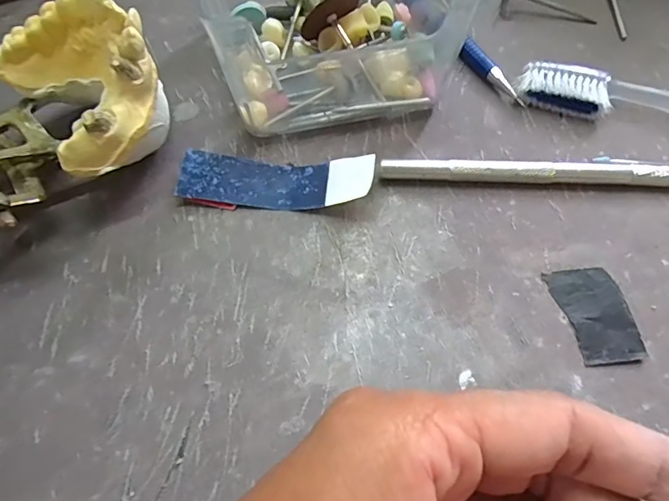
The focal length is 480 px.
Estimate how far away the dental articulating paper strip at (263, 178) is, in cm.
18.5
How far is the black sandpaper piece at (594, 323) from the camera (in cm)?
16.5
